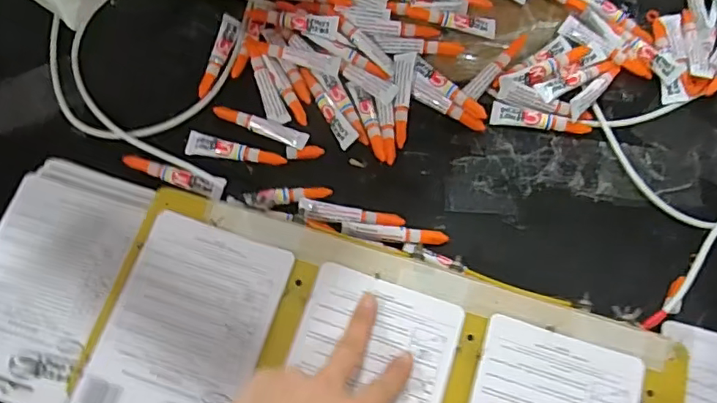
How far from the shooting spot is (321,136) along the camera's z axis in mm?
494

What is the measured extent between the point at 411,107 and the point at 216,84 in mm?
177

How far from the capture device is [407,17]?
0.52 meters

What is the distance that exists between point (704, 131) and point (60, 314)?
562mm

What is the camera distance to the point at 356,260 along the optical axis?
0.42m

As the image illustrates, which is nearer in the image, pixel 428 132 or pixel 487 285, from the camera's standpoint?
pixel 487 285

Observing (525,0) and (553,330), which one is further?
(525,0)

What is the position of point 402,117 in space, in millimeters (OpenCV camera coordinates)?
(38, -73, 499)

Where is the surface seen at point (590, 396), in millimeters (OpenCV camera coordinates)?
(161, 136, 388)

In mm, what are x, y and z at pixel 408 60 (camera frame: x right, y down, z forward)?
(44, -126, 514)

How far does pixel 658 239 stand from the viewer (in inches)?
18.68

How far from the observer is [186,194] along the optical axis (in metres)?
0.43

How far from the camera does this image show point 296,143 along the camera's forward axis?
1.600 feet

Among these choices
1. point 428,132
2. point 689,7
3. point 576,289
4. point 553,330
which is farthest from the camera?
point 689,7

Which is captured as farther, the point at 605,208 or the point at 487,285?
the point at 605,208

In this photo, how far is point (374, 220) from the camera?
461mm

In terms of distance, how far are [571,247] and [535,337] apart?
0.10m

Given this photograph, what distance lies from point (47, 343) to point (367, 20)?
0.38 m

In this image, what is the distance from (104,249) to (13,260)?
70mm

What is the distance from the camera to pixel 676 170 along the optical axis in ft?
1.66

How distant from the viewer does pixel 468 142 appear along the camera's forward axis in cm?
50.3

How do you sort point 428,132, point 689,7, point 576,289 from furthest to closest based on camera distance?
point 689,7 > point 428,132 > point 576,289

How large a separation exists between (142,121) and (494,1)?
1.130 feet
